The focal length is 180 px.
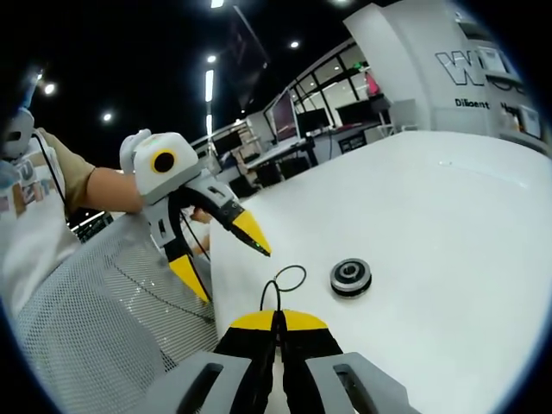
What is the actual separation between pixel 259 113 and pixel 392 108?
3.264 m

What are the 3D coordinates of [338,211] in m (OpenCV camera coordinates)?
(0.106, -0.012, 0.311)

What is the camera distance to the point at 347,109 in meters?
2.108

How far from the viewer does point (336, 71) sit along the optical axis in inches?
85.39

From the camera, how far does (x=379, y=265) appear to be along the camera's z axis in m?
0.175

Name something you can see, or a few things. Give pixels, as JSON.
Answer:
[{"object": "khaki short sleeve", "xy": [68, 165]}]

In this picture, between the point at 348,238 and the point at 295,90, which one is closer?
the point at 348,238

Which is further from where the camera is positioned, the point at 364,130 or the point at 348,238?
the point at 364,130

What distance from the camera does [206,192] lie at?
18.9cm

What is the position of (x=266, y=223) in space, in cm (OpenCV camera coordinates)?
(-2.4, 1.2, 38.4)

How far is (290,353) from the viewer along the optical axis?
0.060 m

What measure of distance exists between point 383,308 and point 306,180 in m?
0.453

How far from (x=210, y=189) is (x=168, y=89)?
111.27 inches

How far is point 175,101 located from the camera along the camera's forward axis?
214.2cm

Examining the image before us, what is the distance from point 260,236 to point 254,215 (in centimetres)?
29.6

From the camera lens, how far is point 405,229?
0.653 feet

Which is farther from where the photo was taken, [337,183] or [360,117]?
[360,117]

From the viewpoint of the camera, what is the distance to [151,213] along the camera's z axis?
0.167 m
